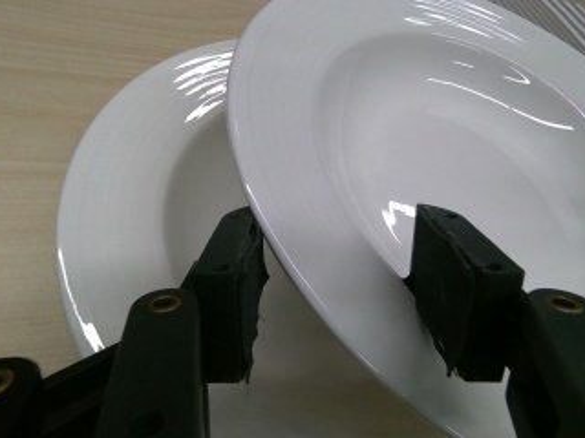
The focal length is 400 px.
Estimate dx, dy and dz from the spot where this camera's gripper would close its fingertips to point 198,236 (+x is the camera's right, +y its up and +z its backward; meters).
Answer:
(-0.048, 0.001, -0.032)

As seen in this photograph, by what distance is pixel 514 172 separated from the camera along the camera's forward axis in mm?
181

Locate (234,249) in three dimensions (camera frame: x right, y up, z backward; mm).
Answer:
(-11, -6, -79)

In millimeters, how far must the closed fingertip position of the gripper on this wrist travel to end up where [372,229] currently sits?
31

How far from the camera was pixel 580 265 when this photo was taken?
0.167 m

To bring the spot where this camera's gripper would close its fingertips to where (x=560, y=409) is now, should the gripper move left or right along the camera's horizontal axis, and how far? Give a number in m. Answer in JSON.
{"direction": "right", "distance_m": 0.023}

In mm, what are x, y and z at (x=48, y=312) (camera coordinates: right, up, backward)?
(-88, -34, -146)

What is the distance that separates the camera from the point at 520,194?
17.7cm

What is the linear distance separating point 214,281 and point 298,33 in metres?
0.105

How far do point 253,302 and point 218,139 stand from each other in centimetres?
10.5

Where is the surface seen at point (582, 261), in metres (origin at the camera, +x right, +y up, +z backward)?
(0.127, -0.019, -0.168)

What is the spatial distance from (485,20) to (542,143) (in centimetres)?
6.6

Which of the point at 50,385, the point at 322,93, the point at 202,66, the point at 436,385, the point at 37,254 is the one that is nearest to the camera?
the point at 50,385

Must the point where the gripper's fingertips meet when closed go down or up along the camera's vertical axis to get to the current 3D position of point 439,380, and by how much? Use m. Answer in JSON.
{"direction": "down", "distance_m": 0.027}

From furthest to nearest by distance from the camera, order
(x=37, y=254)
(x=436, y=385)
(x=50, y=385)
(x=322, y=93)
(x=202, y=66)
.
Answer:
(x=202, y=66) → (x=37, y=254) → (x=322, y=93) → (x=436, y=385) → (x=50, y=385)

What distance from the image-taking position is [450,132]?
0.181 metres

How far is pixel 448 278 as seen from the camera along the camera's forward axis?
7.8cm

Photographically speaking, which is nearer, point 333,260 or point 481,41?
point 333,260

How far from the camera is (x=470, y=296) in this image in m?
0.070

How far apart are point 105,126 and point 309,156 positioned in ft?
0.270

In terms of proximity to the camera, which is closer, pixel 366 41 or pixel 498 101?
pixel 366 41

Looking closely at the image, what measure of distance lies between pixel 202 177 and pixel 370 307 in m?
0.098

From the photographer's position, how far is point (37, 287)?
150 mm

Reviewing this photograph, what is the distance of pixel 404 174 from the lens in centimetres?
16.3

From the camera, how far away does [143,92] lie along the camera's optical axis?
0.520 ft

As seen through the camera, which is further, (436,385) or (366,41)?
(366,41)

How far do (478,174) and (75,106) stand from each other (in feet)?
0.644
